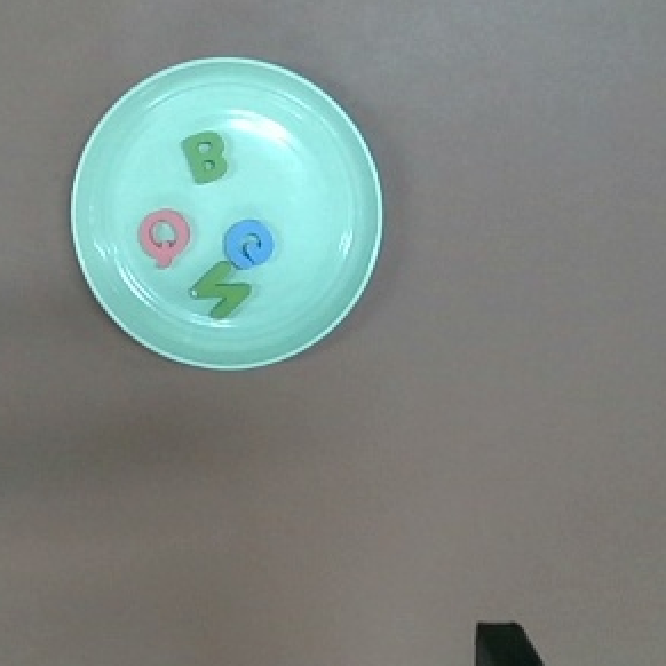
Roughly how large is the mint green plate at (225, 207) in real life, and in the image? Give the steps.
True span ≈ 19.9 cm
Opposite edges: (226, 58), (226, 369)
Span in the image = 369 − 58 = 311 px
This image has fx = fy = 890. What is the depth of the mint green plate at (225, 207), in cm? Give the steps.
Depth = focal length × true span ÷ span in the image = 890 × 19.9 ÷ 311 = 56.9 cm
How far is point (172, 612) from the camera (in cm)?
64.6
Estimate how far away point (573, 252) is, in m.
0.590
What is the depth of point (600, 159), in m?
0.578
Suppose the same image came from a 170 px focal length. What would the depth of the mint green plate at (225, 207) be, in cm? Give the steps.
Depth = focal length × true span ÷ span in the image = 170 × 19.9 ÷ 311 = 10.9 cm
